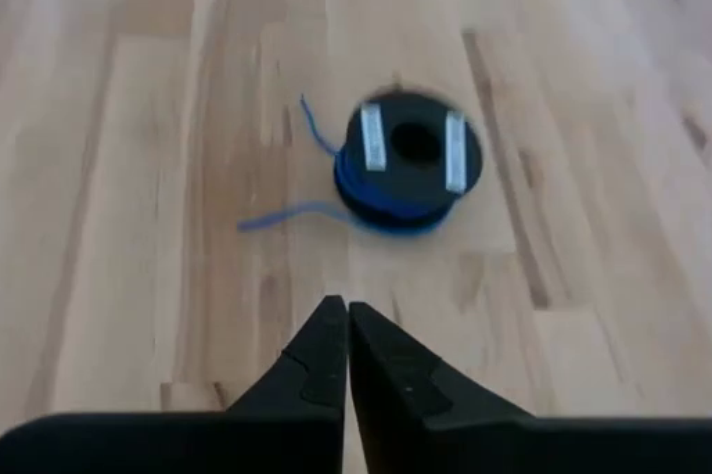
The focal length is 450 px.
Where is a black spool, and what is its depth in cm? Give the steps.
Position in the image: (409, 183)
Endpoints: (389, 230), (430, 97)
Apparent size = √((430 - 389)² + (230 - 97)²) = 139 px
Actual size ≈ 6.9 cm
Distance from the camera = focal length · actual size / apparent size = 450 · 6.9 / 139 = 22.3 cm
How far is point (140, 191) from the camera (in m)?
0.232
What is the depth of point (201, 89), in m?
0.263
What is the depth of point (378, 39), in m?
0.290
